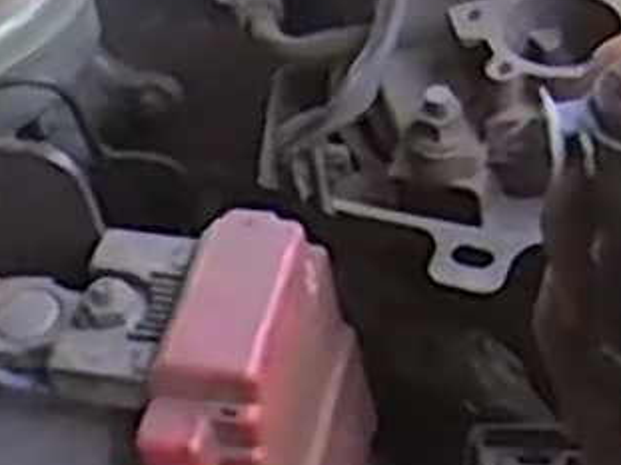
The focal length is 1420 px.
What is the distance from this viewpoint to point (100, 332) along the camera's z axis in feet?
1.21

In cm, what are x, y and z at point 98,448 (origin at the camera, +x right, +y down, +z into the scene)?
(-5.6, 5.7, 37.7)

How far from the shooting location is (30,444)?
380 millimetres

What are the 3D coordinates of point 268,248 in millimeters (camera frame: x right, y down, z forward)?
(-11, 4, 372)

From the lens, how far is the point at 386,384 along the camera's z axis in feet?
1.54

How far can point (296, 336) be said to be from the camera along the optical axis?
372 mm

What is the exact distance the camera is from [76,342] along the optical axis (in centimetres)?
36.5

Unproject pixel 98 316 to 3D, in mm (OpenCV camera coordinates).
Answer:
(-55, 22, 372)

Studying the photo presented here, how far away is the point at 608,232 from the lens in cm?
23.0

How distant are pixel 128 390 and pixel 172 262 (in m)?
0.04

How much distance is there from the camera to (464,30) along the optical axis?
0.39 meters

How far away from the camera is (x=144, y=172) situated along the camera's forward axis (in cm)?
56.3

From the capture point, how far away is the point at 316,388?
393 mm

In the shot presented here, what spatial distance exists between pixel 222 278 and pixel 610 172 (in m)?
0.16

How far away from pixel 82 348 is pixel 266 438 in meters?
0.05
